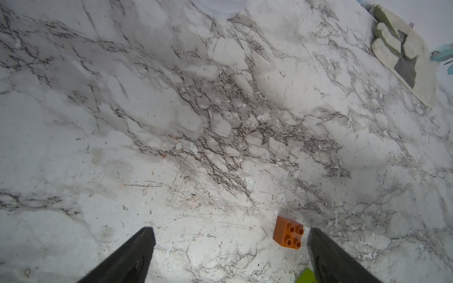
Q: So is the orange brick at [288, 232] left of the fingers, or right of them?
A: right
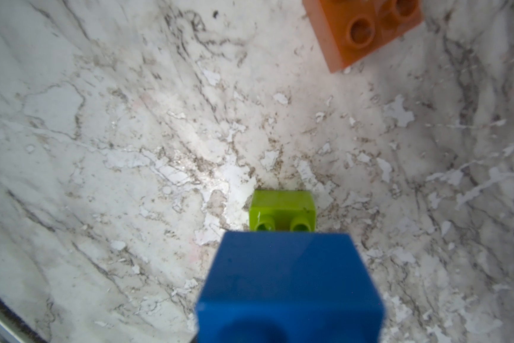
Q: So is the orange square brick at [358, 19] left of the fingers, or right of them?
A: right
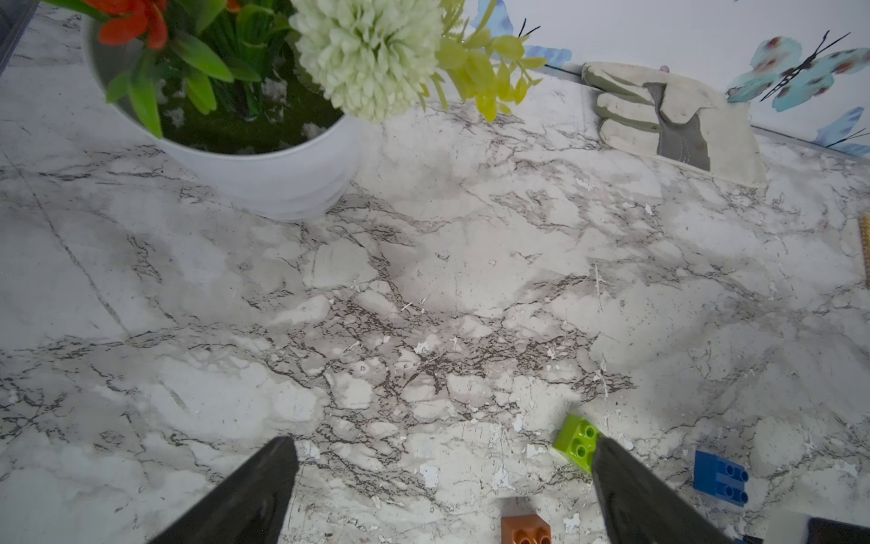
Q: So is the lime green brick at [575, 443] left of the fingers, or right of them?
A: right
